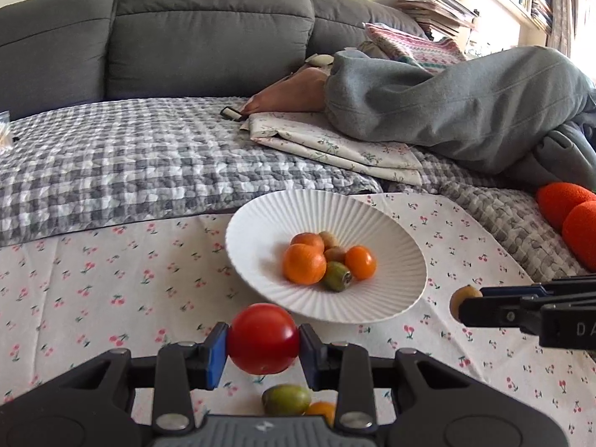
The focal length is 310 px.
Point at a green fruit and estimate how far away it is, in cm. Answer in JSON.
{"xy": [285, 399], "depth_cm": 20.8}
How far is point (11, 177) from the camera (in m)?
0.33
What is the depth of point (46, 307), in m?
0.27
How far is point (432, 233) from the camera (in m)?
0.42
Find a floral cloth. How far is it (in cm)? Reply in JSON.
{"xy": [27, 312], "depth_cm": 25.8}
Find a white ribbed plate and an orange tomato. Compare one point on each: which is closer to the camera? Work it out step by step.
White ribbed plate: at (262, 229), depth ≈ 35.3 cm
Orange tomato: at (304, 263), depth ≈ 29.3 cm
Depths: 29.3 < 35.3
Answer: orange tomato
